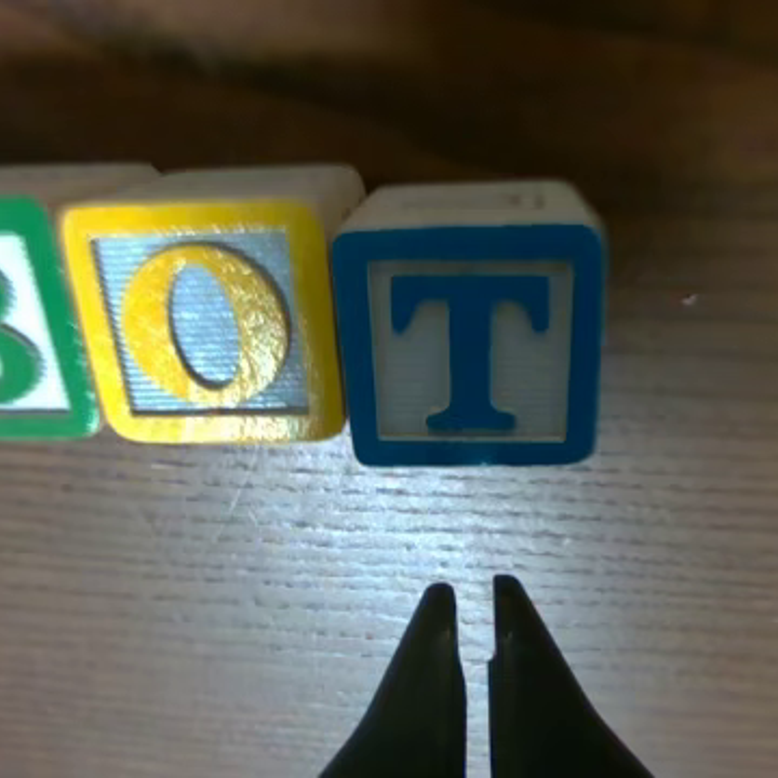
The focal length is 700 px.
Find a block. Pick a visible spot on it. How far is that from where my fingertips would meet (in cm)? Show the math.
Where the fingertips would meet: pixel (454, 643), depth ≈ 9.5 cm
Block: pixel (470, 260), depth ≈ 7.6 cm
Ahead = object depth - fingertip depth = 7.6 - 9.5 = -1.9 cm
Right of the fingertips ≈ 0.2 cm
Down from the fingertips ≈ -4.8 cm
Distance = sqrt(ahead^2 + right^2 + down^2) = sqrt((-1.9)^2 + 0.2^2 + (-4.8)^2) = 5.2 cm
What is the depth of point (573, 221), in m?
0.07
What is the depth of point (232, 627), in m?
0.14
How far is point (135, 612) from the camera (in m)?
0.14
